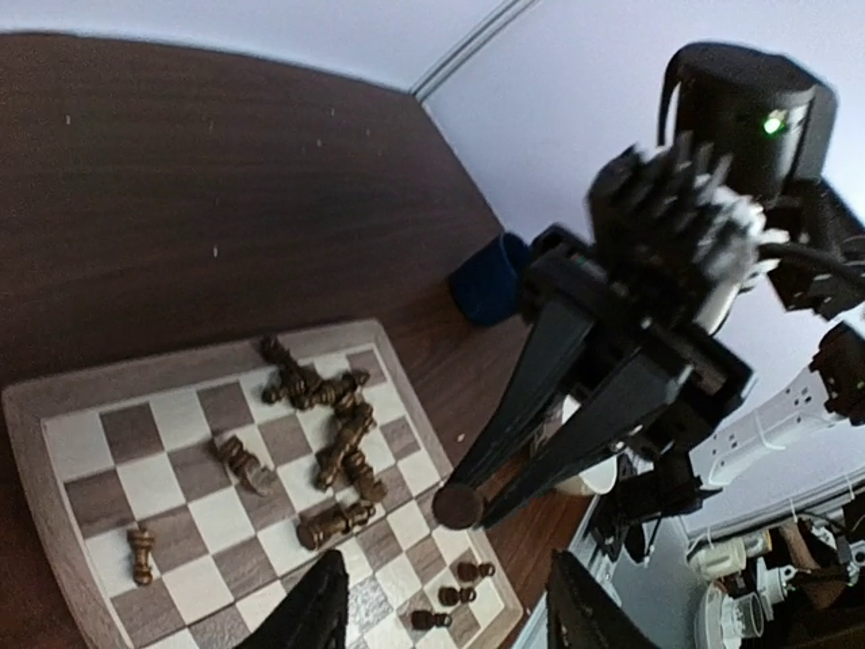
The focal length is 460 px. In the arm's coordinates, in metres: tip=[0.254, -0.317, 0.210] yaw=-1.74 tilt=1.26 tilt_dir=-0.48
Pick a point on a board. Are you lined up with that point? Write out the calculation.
Board: pixel (112, 442)
Spot straight below the gripper: (220, 599)
Gap right in the picture ≈ -0.078 m
Gap up in the picture ≈ 0.060 m
Picture right, in the arm's axes = (cos(yaw), sin(yaw)) = (cos(-1.74), sin(-1.74)) = (-0.168, -0.986)
Picture up, in the arm's axes = (-sin(yaw), cos(yaw)) = (0.986, -0.168)
Move = gap right · picture right + gap up · picture up = -0.078 · (-0.168, -0.986) + 0.060 · (0.986, -0.168) = (0.072, 0.067) m
New position = tip + move = (0.254, -0.317) + (0.072, 0.067) = (0.326, -0.250) m
Length of the move = √(0.072² + 0.067²) = 0.098 m
Lined up (within 0.02 m)? 0.098 ≥ 0.02, so no
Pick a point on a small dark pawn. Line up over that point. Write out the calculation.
Small dark pawn: pixel (425, 621)
Spot straight below the gripper: (220, 599)
Gap right in the picture ≈ 0.137 m
Gap up in the picture ≈ 0.008 m (measured in the arm's xy plane; from this camera angle, the point appears below the landing spot)
Picture right, in the arm's axes = (cos(yaw), sin(yaw)) = (cos(-1.74), sin(-1.74)) = (-0.168, -0.986)
Picture up, in the arm's axes = (-sin(yaw), cos(yaw)) = (0.986, -0.168)
Move = gap right · picture right + gap up · picture up = 0.137 · (-0.168, -0.986) + 0.008 · (0.986, -0.168) = (-0.015, -0.136) m
New position = tip + move = (0.254, -0.317) + (-0.015, -0.136) = (0.239, -0.453) m
Length of the move = √((-0.015)² + (-0.136)²) = 0.137 m
Lined up before the move (within 0.02 m)? 0.137 ≥ 0.02, so no
